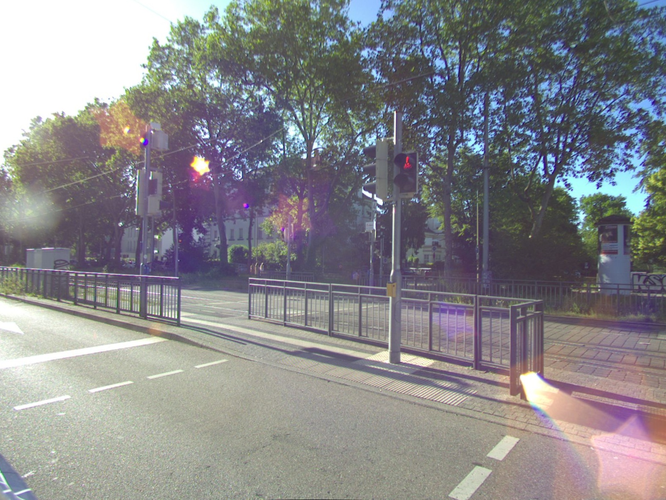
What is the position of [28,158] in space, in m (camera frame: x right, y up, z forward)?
(-32.73, 9.51, 43.45)

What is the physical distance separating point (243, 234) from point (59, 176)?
91.7 feet

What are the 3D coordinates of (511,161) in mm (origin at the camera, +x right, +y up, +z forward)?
(10166, 4883, 24095)

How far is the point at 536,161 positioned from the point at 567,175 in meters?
1.95

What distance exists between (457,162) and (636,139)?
9966 mm

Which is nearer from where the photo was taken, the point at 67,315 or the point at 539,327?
the point at 539,327

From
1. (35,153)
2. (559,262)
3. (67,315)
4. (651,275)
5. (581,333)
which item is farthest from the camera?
(35,153)

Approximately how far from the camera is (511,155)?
24.6 metres

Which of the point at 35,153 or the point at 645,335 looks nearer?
the point at 645,335

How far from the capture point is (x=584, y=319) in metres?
11.1

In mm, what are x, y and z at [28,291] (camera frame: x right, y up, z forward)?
(-11229, -1482, 14904)

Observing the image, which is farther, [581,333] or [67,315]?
[67,315]

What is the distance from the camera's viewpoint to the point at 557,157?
24.0 m

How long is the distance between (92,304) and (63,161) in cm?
3582

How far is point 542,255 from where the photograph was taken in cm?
2251

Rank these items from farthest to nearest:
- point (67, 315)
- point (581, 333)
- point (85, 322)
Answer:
point (67, 315), point (85, 322), point (581, 333)

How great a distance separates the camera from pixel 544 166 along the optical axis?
79.8 ft

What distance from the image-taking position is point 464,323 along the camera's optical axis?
32.4 ft

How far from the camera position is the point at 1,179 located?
219ft

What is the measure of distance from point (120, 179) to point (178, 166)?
20.0 metres

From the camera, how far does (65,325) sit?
358 inches

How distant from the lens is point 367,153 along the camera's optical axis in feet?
20.0

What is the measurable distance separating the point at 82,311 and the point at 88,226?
52.0 m
